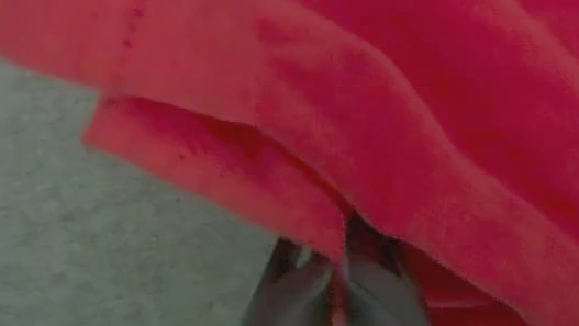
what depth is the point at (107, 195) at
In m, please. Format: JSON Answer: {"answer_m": 0.118}
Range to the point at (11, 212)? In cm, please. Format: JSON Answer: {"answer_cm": 11.7}
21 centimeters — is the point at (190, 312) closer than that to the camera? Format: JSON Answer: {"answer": true}
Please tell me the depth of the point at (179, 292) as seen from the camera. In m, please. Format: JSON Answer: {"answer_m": 0.115}
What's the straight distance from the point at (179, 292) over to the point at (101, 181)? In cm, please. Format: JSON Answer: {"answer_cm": 2.8}
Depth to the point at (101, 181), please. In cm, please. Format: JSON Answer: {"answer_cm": 11.9}
